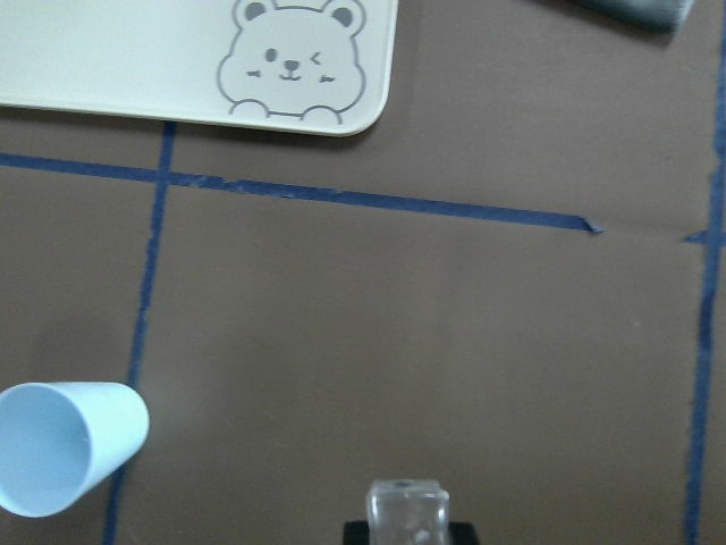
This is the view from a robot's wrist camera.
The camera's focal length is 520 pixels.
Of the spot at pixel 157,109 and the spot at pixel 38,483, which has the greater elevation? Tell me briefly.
It's the spot at pixel 38,483.
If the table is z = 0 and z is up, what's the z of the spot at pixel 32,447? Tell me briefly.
Its height is 4.2 centimetres.
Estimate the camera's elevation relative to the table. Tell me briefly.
The camera is at 37.3 centimetres.
